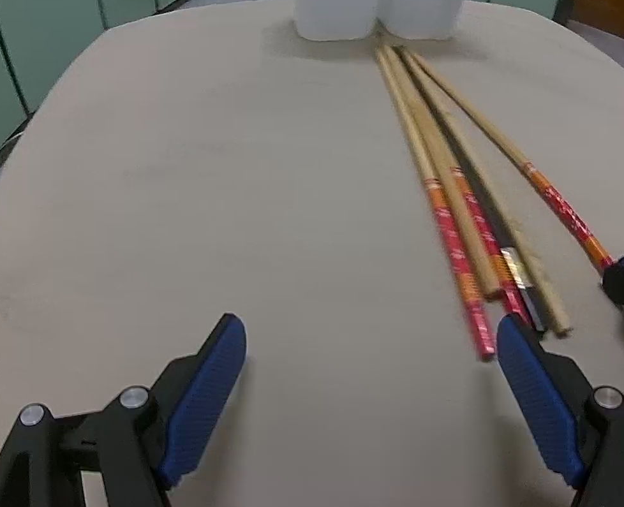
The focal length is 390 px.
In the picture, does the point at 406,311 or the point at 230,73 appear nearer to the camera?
the point at 406,311

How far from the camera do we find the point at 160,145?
20.7 centimetres

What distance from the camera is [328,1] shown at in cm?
24.9

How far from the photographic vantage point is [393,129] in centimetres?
20.7

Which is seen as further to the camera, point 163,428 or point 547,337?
point 547,337

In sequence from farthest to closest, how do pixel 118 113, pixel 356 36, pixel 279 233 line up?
pixel 356 36, pixel 118 113, pixel 279 233

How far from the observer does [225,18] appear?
324 mm

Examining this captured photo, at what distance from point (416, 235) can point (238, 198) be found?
82mm

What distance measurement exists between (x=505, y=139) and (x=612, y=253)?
0.09 meters

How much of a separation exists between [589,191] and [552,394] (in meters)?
0.16

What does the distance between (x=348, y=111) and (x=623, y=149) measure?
191mm

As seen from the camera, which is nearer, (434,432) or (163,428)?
(163,428)

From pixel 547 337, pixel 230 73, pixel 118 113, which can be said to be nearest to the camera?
pixel 547 337

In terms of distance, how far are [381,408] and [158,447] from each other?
2.97 inches

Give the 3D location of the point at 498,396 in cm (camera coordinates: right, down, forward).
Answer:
(6.2, 5.1, 11.8)

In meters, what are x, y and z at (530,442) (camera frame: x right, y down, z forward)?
(0.071, 0.067, 0.107)

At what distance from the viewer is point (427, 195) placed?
17.5 centimetres

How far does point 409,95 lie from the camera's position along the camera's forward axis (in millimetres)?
221

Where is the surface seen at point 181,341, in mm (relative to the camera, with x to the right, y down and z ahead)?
(-49, 33, 138)

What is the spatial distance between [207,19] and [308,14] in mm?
130

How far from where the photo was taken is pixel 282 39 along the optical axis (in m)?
0.28

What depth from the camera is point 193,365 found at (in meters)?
0.09

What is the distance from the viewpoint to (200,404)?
88mm
